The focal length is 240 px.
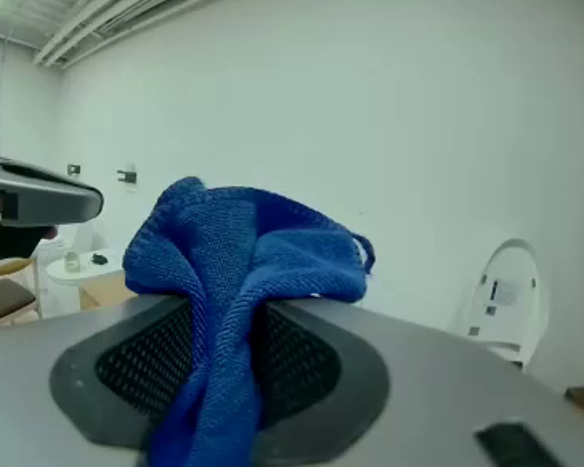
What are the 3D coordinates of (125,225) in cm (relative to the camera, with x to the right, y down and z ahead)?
(-143.4, -1.0, 181.8)

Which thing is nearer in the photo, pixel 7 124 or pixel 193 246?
pixel 193 246

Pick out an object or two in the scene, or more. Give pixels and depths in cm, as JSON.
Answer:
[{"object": "cloth", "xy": [239, 283], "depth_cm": 10.9}]

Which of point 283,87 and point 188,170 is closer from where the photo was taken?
point 283,87

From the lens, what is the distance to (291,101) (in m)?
1.251

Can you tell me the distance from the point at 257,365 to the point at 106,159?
257.5cm

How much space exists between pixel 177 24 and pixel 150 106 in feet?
2.536

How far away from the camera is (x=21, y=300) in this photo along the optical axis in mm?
816

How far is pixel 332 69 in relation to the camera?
3.775 feet

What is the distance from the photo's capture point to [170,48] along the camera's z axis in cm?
142.6

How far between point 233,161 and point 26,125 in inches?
133.57

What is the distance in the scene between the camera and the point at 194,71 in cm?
140.1

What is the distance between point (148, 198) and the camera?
168.9 cm

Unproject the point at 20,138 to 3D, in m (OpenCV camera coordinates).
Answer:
(-3.634, -1.091, 1.783)

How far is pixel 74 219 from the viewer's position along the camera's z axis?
0.134m

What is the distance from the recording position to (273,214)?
0.118 meters

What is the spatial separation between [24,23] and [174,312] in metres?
4.090
